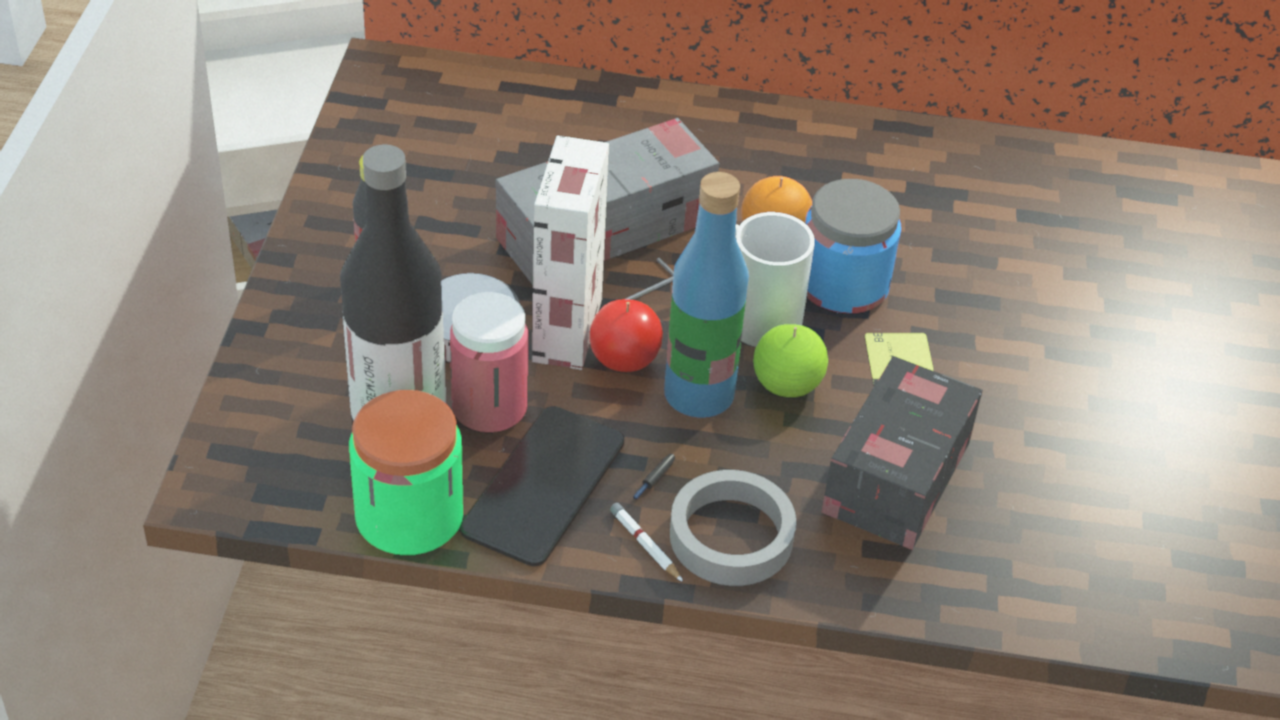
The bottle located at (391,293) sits 146 centimetres from the camera.
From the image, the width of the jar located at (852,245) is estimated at 7 centimetres.
